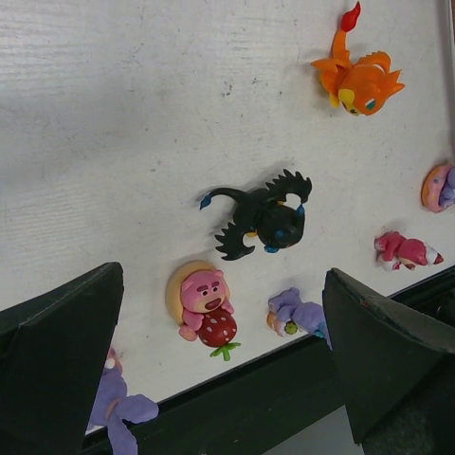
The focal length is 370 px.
Q: Which side of the purple bunny toy located at [113, 407] needs a block so the orange toy located at [363, 84] can't slide sideways into it, left or right, from the camera's view?
A: right
Q: Gripper shoves the orange toy located at [363, 84] sideways, camera view: which way does it go, left or right?
A: right
Q: If the gripper shifted slightly right, as seen from its camera, would its distance to the purple bunny toy located at [113, 407] become larger or smaller?
A: larger
Q: If you read the image row by row starting at the bottom edge, which of the black winged toy located at [262, 215] or the purple bunny toy located at [113, 407] comes up first?
A: the purple bunny toy
